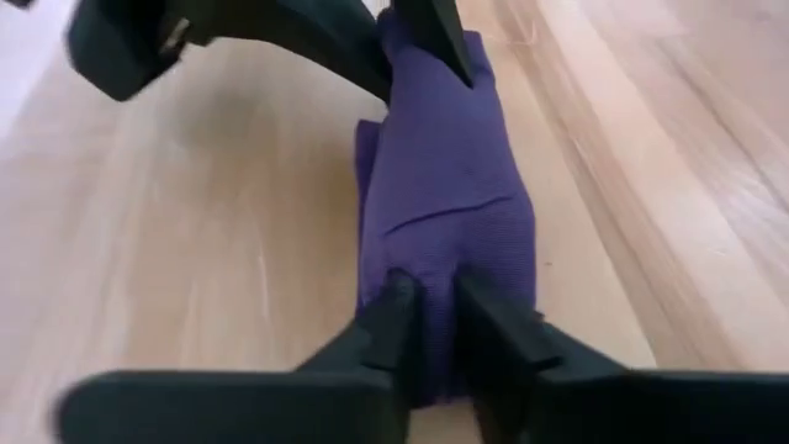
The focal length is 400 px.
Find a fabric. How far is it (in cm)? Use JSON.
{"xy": [445, 205], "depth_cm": 10.3}
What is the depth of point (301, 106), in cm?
18.4
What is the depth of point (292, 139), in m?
0.17
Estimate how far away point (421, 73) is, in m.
0.12
